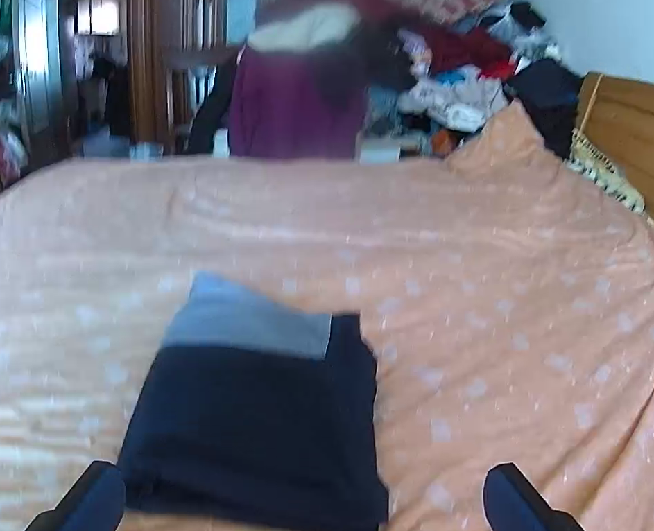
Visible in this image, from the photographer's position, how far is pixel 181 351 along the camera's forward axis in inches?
18.29

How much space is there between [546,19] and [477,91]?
0.63 m

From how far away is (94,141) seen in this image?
10.817ft

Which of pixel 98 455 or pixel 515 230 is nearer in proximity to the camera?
pixel 98 455

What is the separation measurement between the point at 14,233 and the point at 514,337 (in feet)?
3.35

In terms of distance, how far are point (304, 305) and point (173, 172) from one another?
788 mm

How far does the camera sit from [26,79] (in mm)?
1780

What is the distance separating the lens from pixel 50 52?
2128 millimetres

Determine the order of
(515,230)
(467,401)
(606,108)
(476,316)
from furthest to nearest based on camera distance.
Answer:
(606,108), (515,230), (476,316), (467,401)

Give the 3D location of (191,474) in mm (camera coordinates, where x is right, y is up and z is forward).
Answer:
(-114, -171, 315)

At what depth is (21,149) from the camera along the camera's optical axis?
68.07 inches

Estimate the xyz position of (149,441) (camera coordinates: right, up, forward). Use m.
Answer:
(-0.165, -0.159, 0.349)

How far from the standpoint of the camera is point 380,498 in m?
0.32

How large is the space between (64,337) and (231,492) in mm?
364

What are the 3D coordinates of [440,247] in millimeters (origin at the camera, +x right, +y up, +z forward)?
(214, 38, 796)

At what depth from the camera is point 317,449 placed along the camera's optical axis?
14.18 inches

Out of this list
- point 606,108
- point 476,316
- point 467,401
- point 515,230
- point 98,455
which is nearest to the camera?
point 98,455

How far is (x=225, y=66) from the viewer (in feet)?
5.78

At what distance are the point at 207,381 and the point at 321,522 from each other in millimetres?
190

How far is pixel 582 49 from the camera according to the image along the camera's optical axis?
4.193ft

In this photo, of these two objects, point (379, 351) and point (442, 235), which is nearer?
point (379, 351)

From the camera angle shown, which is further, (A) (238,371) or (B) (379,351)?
(B) (379,351)

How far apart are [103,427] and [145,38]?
2.08 meters
